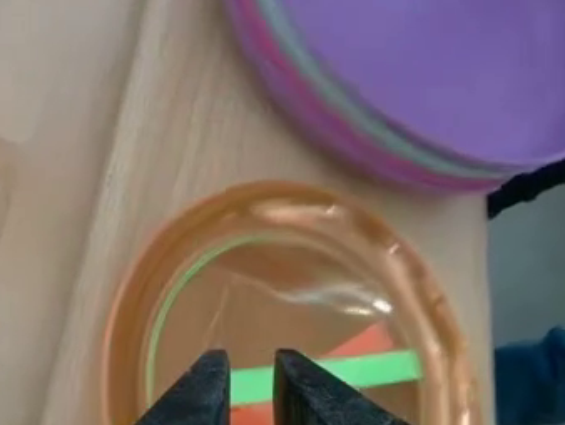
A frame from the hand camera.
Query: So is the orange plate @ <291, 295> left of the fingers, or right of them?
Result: right
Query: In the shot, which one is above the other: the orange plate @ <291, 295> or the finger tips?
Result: the orange plate @ <291, 295>
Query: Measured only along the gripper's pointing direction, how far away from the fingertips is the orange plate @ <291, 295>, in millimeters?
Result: 106
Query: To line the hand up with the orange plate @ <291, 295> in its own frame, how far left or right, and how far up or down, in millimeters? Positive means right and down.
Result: (25, 22)
